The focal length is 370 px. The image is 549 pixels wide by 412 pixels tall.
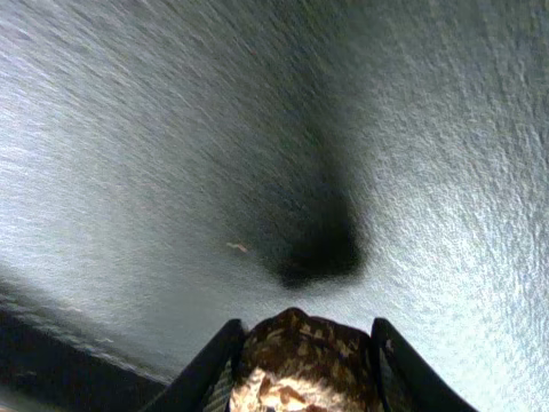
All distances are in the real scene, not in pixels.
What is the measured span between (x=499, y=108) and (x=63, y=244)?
10.8 centimetres

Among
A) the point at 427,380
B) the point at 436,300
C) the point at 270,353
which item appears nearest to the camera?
the point at 427,380

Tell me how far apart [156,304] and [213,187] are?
0.170 ft

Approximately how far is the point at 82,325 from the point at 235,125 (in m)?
0.10

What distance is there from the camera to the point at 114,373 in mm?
147

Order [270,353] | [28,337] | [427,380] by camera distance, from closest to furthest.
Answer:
[427,380] → [270,353] → [28,337]

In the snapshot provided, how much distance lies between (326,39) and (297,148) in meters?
0.02

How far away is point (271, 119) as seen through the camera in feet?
0.24

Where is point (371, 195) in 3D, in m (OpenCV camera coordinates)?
(0.022, -0.002, 0.082)

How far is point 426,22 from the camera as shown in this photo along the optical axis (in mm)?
58

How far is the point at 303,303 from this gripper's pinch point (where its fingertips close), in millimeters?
16

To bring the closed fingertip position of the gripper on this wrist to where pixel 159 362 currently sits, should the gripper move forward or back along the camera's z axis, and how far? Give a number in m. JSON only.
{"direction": "forward", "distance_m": 0.045}

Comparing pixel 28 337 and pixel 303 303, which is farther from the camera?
pixel 28 337

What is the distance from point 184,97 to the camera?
0.236ft

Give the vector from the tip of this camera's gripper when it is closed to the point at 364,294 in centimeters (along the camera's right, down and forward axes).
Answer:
(1.7, -0.9, 0.9)

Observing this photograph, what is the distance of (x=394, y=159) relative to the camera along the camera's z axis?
75 mm

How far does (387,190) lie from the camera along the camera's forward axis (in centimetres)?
8.0

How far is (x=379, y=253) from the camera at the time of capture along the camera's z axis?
0.09m

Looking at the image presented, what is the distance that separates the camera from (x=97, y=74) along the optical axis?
0.07 meters

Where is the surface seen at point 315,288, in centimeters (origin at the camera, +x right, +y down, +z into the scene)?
(1.2, 2.3, 10.4)

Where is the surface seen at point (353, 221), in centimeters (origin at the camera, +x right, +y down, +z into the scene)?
(1.9, 0.4, 8.7)

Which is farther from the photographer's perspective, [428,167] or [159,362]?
[159,362]

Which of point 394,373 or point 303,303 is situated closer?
point 394,373

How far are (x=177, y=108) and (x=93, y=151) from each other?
0.075ft

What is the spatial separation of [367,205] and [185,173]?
4.1cm

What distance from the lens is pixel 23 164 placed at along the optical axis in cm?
8.7

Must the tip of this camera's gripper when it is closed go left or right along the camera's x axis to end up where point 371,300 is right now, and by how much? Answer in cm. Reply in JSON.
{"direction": "right", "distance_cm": 1.9}
